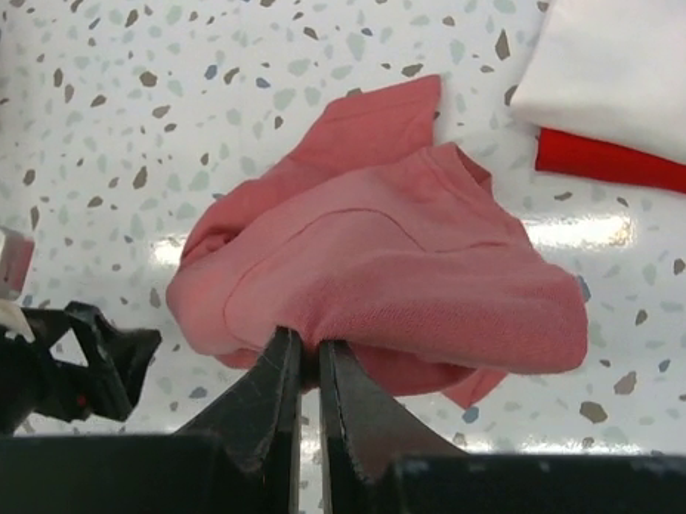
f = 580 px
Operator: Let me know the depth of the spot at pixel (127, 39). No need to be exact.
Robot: 0.60 metres
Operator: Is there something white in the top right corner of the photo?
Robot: Yes, something white that looks like folded cloth is there.
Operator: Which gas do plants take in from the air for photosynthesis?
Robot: Carbon dioxide
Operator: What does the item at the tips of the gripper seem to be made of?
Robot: It seems to be made of soft fabric.
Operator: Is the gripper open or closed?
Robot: Closed, or very nearly so
